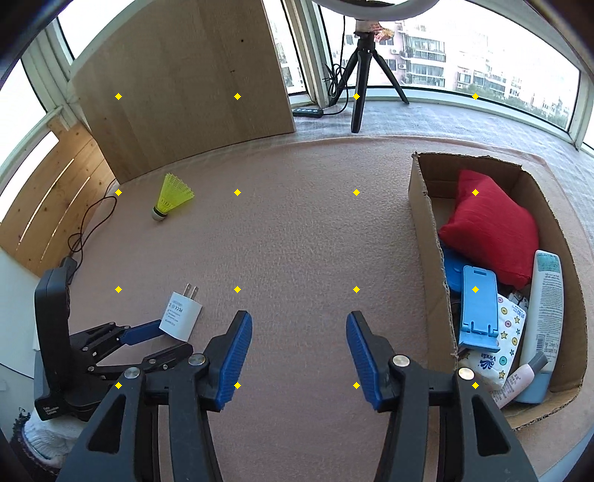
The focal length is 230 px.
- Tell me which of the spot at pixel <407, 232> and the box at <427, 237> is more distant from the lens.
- the spot at pixel <407, 232>
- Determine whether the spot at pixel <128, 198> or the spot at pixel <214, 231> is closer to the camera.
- the spot at pixel <214, 231>
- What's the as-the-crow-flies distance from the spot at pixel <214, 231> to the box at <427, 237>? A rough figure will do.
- about 258 mm
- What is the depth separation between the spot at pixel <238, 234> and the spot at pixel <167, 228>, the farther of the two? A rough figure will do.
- about 49 mm
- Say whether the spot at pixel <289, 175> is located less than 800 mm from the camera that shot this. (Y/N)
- Y
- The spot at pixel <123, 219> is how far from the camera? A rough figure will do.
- about 403 mm
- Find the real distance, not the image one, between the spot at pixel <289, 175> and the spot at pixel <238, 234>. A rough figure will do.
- about 117 mm
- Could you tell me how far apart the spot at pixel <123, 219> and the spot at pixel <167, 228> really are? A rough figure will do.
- about 197 mm
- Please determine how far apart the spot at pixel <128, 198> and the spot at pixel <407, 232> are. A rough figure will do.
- about 602 mm
